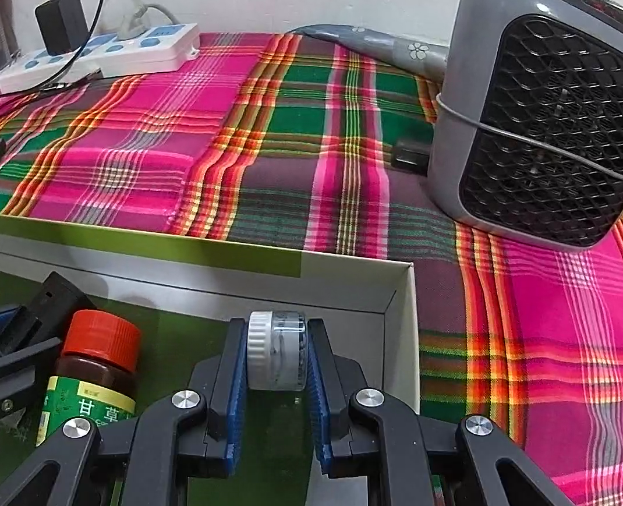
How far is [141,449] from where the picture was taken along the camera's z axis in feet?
0.194

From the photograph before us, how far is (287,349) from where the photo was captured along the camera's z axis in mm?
107

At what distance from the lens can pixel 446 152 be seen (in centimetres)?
15.0

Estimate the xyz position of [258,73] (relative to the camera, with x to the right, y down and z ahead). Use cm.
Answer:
(-4.2, -15.2, 27.4)

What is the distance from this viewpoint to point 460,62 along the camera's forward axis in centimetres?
12.2

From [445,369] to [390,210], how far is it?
0.081m

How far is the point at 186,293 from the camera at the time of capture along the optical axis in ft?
0.463

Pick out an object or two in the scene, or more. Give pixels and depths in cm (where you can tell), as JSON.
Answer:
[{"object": "small clear jar", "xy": [269, 359]}, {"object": "box", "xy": [397, 292], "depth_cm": 12.5}, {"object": "bottle", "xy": [95, 374], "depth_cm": 9.2}, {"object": "grey fan heater", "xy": [549, 106], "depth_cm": 11.0}]

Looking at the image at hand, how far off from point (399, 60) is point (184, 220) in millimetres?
240

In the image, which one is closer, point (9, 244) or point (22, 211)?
point (9, 244)

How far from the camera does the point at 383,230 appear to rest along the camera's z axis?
17.1 centimetres

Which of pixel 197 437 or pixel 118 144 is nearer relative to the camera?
pixel 197 437

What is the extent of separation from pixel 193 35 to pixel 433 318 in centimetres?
33.1

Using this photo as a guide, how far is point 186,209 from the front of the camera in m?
0.175

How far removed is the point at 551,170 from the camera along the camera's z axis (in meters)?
0.129

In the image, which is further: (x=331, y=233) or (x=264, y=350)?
(x=331, y=233)

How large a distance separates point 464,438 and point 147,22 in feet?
1.474

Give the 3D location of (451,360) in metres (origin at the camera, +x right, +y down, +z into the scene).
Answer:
(0.058, 0.044, 0.134)
